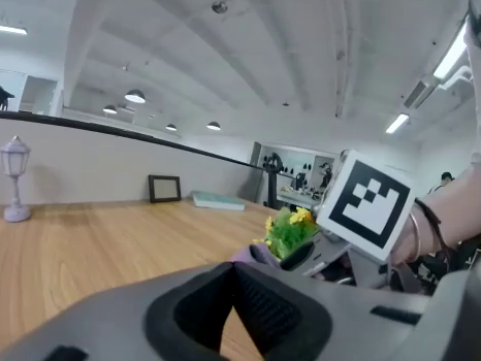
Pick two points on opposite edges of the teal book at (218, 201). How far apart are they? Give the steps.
Real size: about 25.0 cm
Endpoints: (193, 198), (244, 204)
Size in the image = sqrt((244 - 193)^2 + (204 - 198)^2) = 51 px
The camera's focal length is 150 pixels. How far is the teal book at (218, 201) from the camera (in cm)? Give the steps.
Distance = focal length * real size / size in the image = 150 * 25.0 / 51 = 73.5 cm
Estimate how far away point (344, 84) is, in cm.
259.5
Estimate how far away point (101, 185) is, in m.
0.44
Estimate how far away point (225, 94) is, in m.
4.99
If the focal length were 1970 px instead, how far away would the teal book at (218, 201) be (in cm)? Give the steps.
Distance = focal length * real size / size in the image = 1970 * 25.0 / 51 = 965.7 cm
